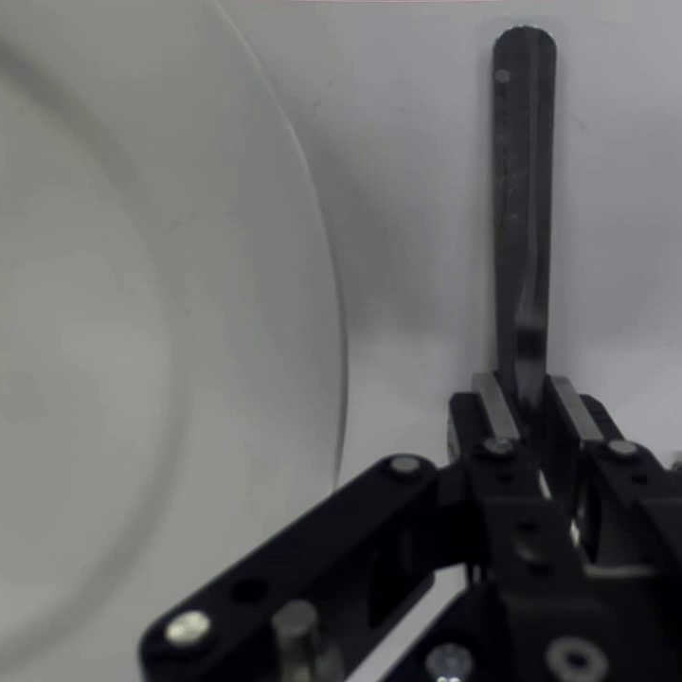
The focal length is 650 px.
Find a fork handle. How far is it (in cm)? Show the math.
Pixel: (525, 190)
Opposite edges: (492, 215), (551, 215)
Size in pixels = 551 - 492 = 59 px
Actual size ≈ 1.4 cm
Distance = focal length × actual size / size in pixels = 650 × 1.4 / 59 = 15.4 cm
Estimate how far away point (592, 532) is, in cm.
12.5
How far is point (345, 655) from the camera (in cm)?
9.9
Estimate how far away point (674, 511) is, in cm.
9.8
